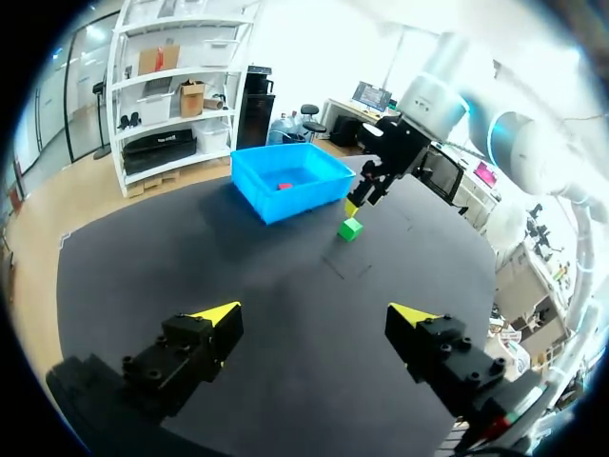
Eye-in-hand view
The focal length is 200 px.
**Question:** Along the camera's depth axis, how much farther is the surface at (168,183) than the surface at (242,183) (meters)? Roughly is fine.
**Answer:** 1.0 metres.

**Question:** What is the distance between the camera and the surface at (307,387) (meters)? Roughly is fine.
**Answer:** 0.2 metres.

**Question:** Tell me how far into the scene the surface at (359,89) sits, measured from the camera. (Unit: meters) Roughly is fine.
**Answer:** 2.4 metres.

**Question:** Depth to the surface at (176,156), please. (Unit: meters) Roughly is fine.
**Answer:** 1.3 metres.

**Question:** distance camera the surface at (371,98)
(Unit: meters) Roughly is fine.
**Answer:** 2.4 metres.

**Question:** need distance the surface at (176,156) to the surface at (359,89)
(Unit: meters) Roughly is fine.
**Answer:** 2.6 metres.

